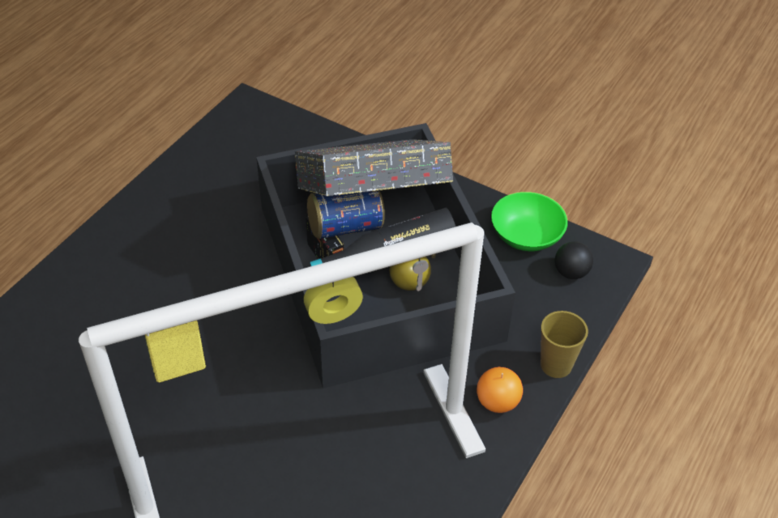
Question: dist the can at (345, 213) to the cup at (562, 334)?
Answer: around 0.39 m

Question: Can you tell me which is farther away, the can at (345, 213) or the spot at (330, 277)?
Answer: the can at (345, 213)

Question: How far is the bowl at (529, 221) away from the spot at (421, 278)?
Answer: around 0.57 m

